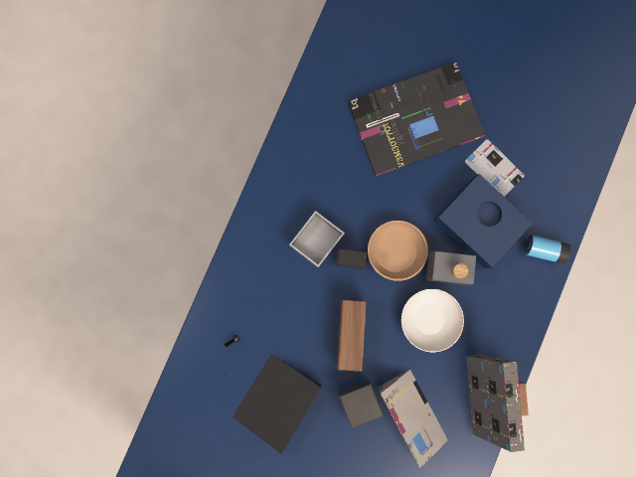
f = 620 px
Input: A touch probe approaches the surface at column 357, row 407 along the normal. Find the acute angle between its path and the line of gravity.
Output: 0 deg.
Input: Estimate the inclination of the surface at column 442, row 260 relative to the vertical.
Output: 90 deg.
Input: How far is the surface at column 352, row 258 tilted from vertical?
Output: 90 deg.
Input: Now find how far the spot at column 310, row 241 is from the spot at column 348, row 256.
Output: 3 inches.
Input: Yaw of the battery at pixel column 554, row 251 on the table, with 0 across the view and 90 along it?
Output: 13 deg.
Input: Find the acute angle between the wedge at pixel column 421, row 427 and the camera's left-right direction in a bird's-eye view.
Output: 62 deg.
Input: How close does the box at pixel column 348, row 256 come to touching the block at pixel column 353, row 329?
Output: 2 inches.
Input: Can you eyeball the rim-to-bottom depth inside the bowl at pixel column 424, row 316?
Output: 1 inch.
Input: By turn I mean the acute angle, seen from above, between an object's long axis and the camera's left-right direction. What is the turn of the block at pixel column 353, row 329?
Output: 86 deg.
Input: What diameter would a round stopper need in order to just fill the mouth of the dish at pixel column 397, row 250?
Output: 4 inches.
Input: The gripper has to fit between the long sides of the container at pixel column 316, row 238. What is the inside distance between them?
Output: 2 inches.
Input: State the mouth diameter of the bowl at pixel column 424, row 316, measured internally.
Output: 4 inches.
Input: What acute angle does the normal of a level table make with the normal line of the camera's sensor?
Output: 5 deg.
